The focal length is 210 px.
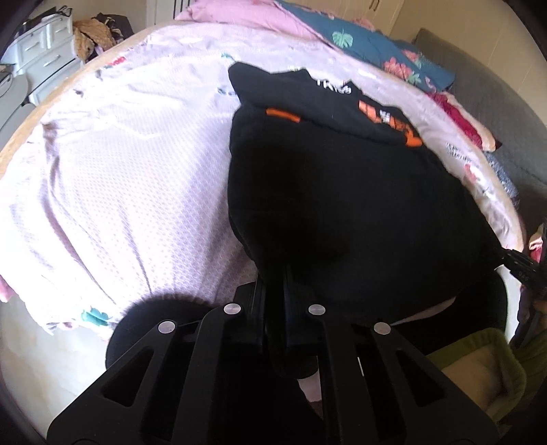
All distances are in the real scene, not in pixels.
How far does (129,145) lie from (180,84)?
0.529ft

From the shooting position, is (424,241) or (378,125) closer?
(424,241)

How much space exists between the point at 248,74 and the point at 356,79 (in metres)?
0.408

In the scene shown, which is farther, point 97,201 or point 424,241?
point 424,241

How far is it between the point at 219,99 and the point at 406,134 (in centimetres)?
33.9

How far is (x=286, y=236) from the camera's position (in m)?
0.152

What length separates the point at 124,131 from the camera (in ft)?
0.633

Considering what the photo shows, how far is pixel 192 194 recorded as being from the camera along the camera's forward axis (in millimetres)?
174

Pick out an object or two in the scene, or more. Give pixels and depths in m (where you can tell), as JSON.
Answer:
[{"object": "small orange tag", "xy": [283, 115], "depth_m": 0.253}, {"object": "pink blanket", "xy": [239, 17]}, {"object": "small black garment", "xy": [342, 191], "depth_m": 0.190}, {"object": "pale pink bedsheet", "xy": [119, 164], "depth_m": 0.168}, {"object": "teal floral quilt", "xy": [369, 45]}]

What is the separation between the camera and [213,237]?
164mm

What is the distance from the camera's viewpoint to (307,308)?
7.7 centimetres

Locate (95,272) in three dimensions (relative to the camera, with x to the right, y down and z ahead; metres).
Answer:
(-0.149, 0.046, 0.125)

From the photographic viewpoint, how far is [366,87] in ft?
1.588

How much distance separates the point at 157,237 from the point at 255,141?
0.425 ft

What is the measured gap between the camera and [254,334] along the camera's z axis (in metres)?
0.066

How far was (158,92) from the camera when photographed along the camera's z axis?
244 millimetres

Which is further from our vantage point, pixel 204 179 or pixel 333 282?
pixel 204 179

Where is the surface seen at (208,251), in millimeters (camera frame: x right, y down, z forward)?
(-51, 26, 159)
